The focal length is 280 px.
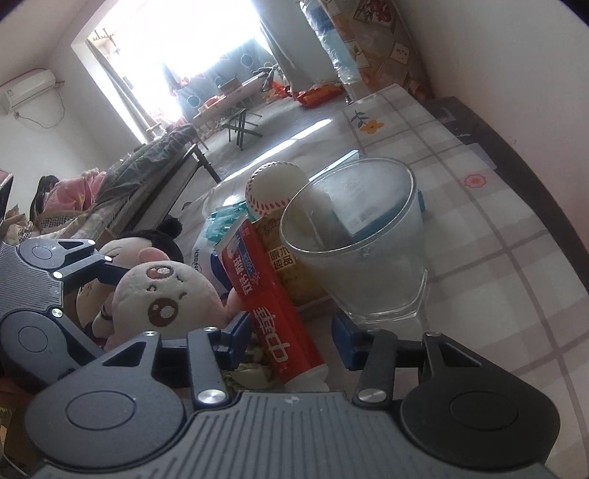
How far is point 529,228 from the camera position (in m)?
0.13

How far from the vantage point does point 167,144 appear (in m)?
1.16

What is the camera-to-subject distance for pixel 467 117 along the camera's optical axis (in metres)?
0.25

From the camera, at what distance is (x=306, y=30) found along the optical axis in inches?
71.26

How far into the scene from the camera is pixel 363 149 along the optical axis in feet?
1.00

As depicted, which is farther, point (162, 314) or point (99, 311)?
point (99, 311)

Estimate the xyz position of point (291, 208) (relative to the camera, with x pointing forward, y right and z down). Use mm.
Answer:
(152, -2, -24)

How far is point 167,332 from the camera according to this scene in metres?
0.14

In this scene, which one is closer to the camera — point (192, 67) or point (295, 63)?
point (295, 63)

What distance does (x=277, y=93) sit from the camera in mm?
3069

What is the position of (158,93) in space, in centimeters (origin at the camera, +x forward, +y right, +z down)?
(295.5, -182.9, -212.8)

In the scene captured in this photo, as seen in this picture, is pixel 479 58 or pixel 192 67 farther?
pixel 192 67

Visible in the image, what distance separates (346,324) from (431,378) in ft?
0.17

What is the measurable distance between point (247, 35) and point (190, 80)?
1.01 m

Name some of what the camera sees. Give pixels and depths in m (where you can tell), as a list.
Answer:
- red toothpaste tube (272, 306): 0.154 m
- clear glass cup (361, 254)
- white foam baseball (276, 188): 0.208 m

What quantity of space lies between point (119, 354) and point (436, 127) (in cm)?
34.4

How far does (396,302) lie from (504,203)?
0.392ft

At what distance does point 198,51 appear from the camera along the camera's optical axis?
2.76 meters
